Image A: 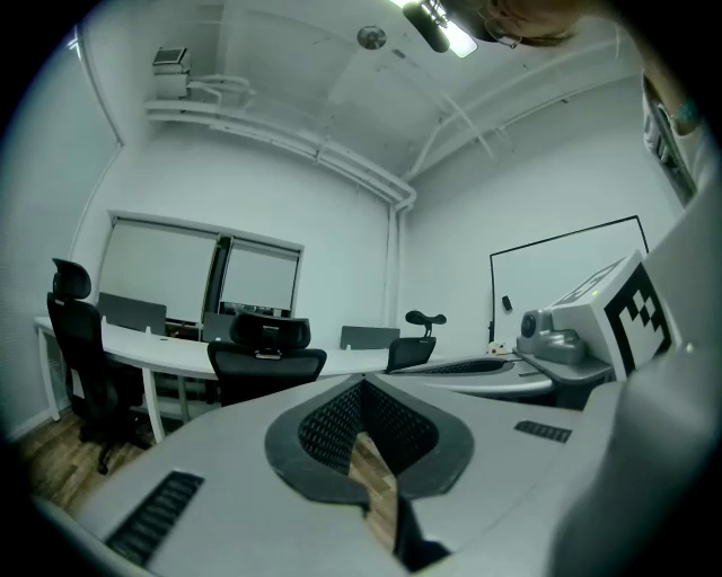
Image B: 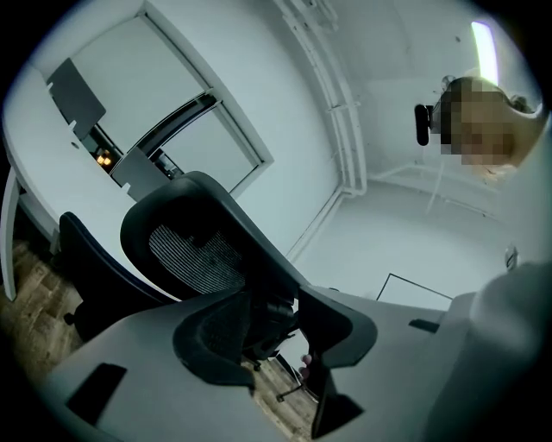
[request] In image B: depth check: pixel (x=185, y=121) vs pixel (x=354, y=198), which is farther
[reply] Pixel (x=354, y=198).
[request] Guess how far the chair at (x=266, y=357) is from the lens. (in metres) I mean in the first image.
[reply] 0.58 meters.
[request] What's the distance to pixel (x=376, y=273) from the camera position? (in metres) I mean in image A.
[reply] 2.09 meters.
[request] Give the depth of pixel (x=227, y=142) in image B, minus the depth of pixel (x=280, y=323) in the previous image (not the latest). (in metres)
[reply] 0.44 meters.
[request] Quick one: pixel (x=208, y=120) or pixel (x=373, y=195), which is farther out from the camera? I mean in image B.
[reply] Pixel (x=373, y=195).
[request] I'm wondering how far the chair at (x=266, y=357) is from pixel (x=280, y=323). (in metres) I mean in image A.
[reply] 0.14 meters.
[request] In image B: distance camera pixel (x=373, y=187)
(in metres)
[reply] 2.07 meters.
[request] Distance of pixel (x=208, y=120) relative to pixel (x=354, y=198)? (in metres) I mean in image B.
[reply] 2.40 meters.
